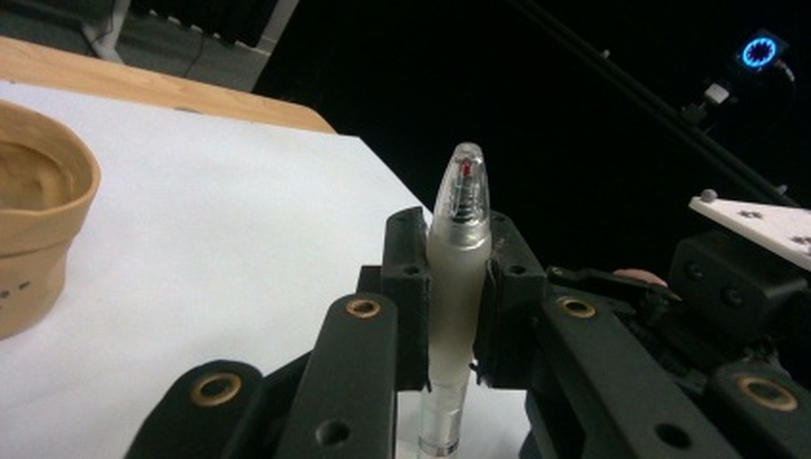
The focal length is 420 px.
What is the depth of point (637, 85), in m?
0.988
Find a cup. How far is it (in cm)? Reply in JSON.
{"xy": [48, 167], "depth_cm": 17.5}
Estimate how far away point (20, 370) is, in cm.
16.8
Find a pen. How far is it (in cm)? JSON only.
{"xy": [460, 243], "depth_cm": 8.2}
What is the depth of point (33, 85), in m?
0.318
